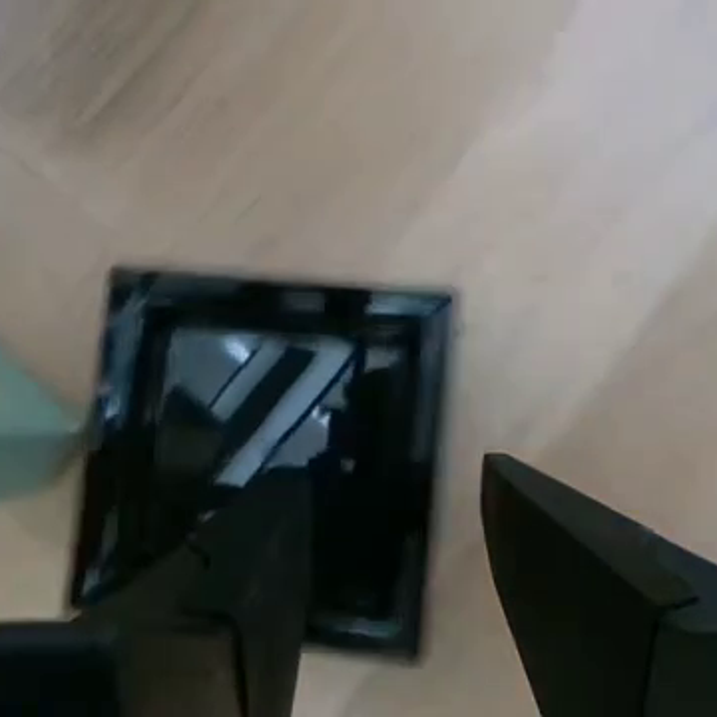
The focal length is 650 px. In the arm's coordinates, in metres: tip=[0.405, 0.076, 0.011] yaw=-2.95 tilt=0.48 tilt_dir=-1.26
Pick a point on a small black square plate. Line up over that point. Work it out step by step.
Small black square plate: at (269, 375)
Spot straight below the gripper: (388, 475)
Offset right in the image ≈ -0.022 m
Offset up in the image ≈ 0.019 m
Image right, in the arm's axes = (cos(yaw), sin(yaw)) = (cos(-2.95), sin(-2.95)) = (-0.982, -0.190)
Image up, in the arm's axes = (-sin(yaw), cos(yaw)) = (0.190, -0.982)
Move = offset right × image right + offset up × image up = -0.022 × (-0.982, -0.190) + 0.019 × (0.190, -0.982) = (0.025, -0.014) m
Target = tip + move = (0.405, 0.076) + (0.025, -0.014) = (0.430, 0.062) m
Length of the move = √(0.025² + (-0.014)²) = 0.029 m
Lined up before moving (within 0.02 m)? 0.029 ≥ 0.02, so no
